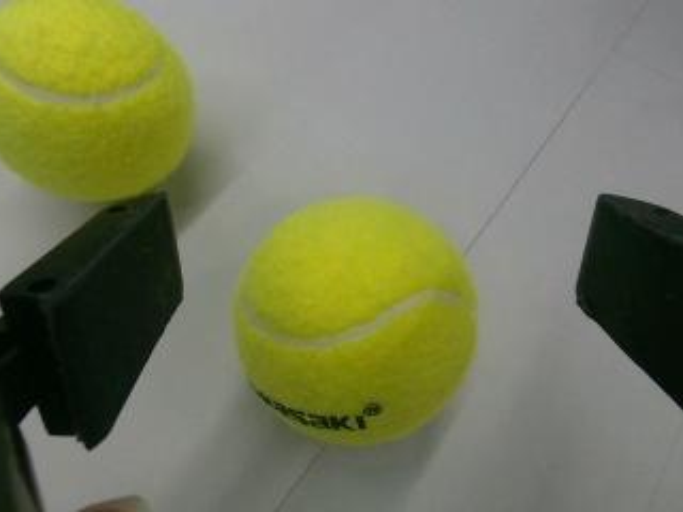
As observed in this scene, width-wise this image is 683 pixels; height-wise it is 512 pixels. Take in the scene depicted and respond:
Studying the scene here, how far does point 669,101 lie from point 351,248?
202 mm

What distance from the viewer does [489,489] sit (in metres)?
0.143

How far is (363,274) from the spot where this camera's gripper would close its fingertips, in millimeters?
10

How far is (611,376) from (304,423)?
0.114 metres

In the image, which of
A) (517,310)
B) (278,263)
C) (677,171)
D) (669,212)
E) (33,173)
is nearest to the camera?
(669,212)

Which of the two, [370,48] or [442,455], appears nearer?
[442,455]

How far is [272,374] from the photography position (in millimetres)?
106

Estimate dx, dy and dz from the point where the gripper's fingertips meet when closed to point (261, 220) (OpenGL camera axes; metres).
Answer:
(-0.037, 0.009, -0.069)

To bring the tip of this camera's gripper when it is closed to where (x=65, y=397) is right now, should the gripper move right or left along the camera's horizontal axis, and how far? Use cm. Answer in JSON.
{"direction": "left", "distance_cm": 4.6}

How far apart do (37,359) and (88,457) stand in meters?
0.095

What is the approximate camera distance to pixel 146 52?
140 mm

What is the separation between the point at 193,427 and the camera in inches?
5.73

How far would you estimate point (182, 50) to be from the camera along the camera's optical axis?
0.209 m

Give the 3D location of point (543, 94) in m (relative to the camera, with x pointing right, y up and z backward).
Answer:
(0.093, 0.075, -0.212)

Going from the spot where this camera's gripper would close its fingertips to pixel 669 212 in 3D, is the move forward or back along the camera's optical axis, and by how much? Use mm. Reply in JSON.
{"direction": "back", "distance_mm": 25}

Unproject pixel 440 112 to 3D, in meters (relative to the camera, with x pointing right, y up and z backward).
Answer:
(0.044, 0.064, -0.204)

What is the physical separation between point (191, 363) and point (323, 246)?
0.076 metres

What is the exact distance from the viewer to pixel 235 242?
0.173m

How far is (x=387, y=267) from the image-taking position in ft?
0.338

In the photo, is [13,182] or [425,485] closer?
[425,485]

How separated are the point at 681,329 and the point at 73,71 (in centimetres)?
15.2

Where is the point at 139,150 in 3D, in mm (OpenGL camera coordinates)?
(-62, 33, -144)

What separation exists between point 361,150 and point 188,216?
0.074m

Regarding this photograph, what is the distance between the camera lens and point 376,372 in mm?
100

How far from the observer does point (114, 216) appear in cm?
8.5

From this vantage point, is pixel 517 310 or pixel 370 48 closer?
pixel 517 310

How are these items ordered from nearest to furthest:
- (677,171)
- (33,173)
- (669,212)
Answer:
(669,212) < (33,173) < (677,171)
